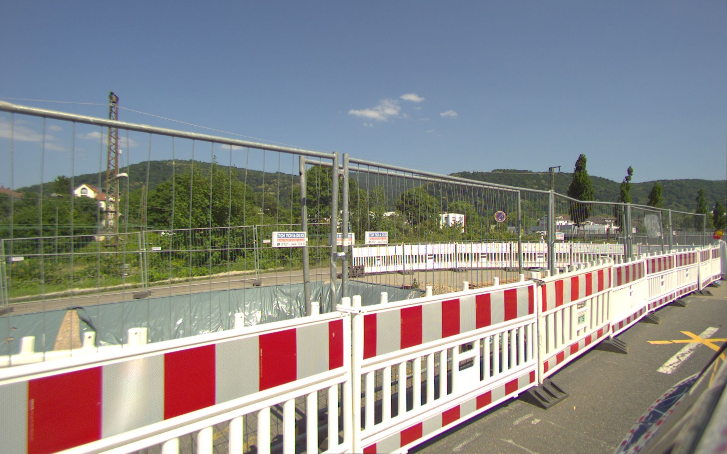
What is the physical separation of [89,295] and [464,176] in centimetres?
1494

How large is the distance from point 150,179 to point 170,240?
57.4 ft

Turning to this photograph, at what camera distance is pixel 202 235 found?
17518mm

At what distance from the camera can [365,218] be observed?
20868 millimetres

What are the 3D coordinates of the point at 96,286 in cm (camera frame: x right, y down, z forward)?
(-1062, 250, 1524)

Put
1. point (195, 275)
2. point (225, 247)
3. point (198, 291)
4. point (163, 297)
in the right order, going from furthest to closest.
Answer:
1. point (195, 275)
2. point (198, 291)
3. point (163, 297)
4. point (225, 247)

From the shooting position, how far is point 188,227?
1712 cm

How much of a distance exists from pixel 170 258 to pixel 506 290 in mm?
14896

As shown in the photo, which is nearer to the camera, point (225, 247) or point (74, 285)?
point (225, 247)

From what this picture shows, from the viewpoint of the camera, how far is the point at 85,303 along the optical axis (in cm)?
1134

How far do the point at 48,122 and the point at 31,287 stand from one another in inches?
698

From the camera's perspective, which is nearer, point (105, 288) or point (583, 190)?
point (105, 288)

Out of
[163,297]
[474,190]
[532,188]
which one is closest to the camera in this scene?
[474,190]

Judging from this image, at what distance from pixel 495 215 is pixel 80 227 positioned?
273 ft

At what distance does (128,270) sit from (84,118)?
17.8 m

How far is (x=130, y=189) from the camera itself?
1.81 m

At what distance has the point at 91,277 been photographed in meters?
16.4

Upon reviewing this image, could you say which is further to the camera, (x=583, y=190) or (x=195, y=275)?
(x=583, y=190)

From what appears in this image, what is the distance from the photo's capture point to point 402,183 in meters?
2.90

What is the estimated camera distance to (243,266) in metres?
17.4

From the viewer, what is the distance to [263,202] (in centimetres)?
229

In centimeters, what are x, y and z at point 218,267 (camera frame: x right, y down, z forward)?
(-639, 197, 1710)

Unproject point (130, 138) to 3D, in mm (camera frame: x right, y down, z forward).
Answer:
(-1099, -390, 1813)
